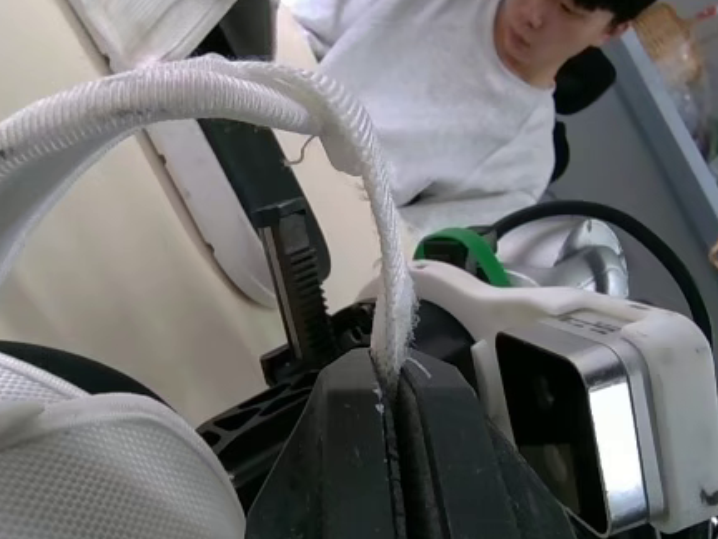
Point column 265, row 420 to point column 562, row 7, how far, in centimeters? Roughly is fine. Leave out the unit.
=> 92
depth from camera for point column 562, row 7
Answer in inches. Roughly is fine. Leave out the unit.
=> 37
